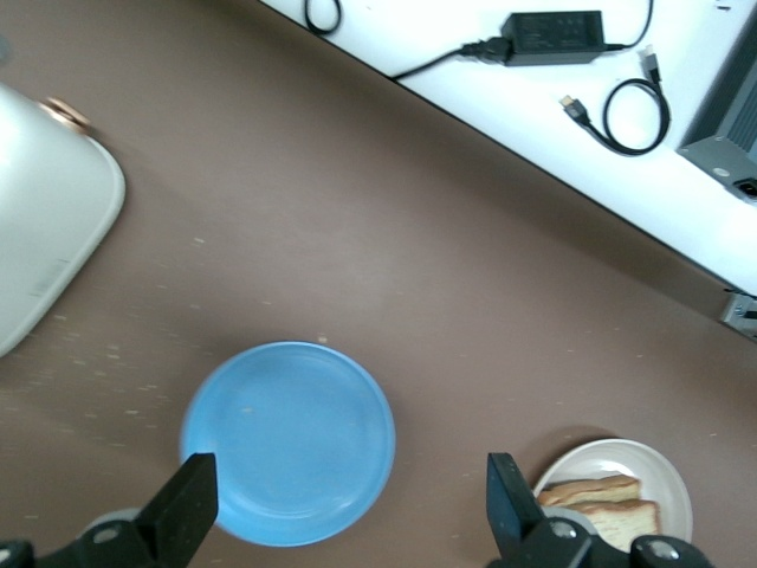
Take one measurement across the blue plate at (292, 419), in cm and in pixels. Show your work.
True size ≈ 20.0 cm
Edge pixels: (243, 353), (339, 531)
Size in pixels = sqrt((339 - 243)^2 + (531 - 353)^2) = 202 px
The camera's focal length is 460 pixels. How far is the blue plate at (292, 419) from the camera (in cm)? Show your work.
Depth = focal length * true size / size in pixels = 460 * 20.0 / 202 = 45.5 cm
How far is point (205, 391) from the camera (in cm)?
42.9
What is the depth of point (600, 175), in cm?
51.5
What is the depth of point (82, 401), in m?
0.43
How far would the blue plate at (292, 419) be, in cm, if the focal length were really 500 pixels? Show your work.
Depth = focal length * true size / size in pixels = 500 * 20.0 / 202 = 49.5 cm
